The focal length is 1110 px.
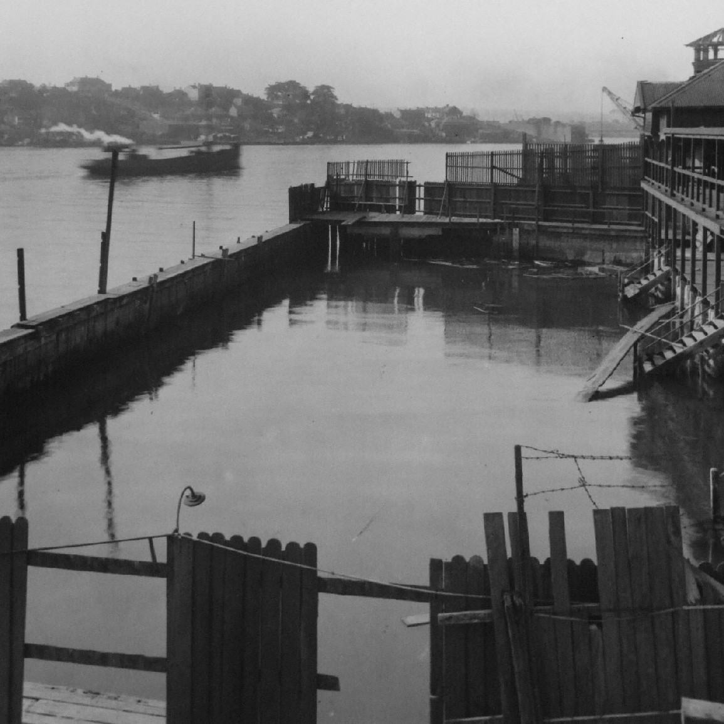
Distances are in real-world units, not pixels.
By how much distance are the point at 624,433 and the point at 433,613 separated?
510 inches

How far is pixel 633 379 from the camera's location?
77.6 ft

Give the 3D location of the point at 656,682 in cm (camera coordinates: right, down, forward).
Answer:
(196, 214, 737)

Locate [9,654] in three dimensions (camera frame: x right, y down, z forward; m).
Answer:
(-2.39, 1.98, 7.51)

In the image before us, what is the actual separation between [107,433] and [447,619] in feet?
46.3

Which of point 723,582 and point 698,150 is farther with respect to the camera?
point 698,150

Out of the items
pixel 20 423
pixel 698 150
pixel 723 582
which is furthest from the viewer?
pixel 698 150

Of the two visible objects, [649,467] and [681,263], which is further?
[681,263]

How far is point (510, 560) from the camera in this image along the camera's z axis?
286 inches

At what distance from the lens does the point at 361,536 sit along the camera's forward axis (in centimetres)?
1484

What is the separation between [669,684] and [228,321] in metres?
26.2

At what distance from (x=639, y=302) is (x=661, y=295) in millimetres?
840

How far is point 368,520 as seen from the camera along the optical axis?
15.5 meters

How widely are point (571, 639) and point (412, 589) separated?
3.62 feet

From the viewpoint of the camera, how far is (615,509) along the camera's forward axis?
732 centimetres

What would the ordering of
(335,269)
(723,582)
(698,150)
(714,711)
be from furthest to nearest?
(335,269), (698,150), (723,582), (714,711)

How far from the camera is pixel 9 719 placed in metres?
7.54

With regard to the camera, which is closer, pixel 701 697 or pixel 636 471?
pixel 701 697

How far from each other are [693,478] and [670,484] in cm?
60

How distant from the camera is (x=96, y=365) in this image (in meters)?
25.7

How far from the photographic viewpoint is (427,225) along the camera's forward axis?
4631 cm

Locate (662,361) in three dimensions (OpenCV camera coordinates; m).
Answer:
(6.38, -0.01, 23.52)

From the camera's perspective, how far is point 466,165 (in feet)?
159
